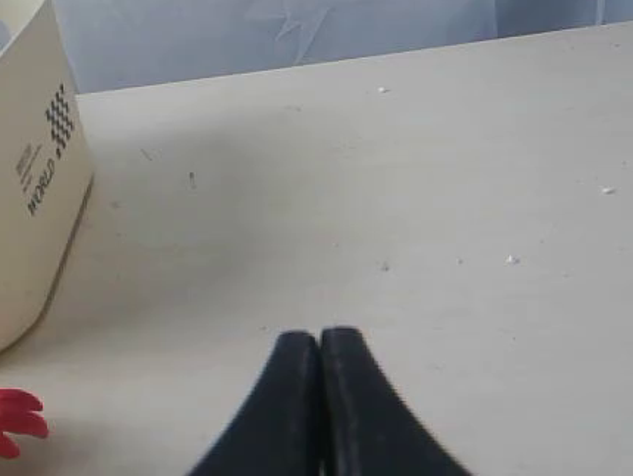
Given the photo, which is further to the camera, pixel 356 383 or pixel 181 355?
pixel 181 355

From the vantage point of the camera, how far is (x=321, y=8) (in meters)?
0.76

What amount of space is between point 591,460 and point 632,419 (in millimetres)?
31

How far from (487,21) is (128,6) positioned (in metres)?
0.38

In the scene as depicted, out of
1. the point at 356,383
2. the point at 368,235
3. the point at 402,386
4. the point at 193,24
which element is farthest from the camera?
the point at 193,24

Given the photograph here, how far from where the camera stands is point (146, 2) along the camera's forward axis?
74.9cm

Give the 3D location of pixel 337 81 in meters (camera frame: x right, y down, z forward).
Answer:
(0.019, -0.139, 0.639)

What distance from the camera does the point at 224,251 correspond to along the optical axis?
1.511ft

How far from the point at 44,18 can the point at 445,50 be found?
0.37m

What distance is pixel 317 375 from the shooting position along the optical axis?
101mm

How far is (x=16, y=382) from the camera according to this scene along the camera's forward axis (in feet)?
1.27

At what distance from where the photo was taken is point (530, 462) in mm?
320

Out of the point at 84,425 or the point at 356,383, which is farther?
the point at 84,425

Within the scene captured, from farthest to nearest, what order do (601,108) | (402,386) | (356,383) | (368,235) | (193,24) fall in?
1. (193,24)
2. (601,108)
3. (368,235)
4. (402,386)
5. (356,383)

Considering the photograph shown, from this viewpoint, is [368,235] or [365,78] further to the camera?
[365,78]

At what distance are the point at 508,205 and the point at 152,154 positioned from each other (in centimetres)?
27.9

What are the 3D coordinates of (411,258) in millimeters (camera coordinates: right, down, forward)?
(57, 12, 434)

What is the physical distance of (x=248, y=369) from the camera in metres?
0.38

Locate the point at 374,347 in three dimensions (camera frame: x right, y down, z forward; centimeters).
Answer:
(3.0, 5.6, 38.1)

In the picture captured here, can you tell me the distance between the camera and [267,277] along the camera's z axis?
43.5cm

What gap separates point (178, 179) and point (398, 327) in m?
0.23

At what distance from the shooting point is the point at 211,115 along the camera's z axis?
2.019 feet

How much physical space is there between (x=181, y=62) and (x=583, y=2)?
0.44 m
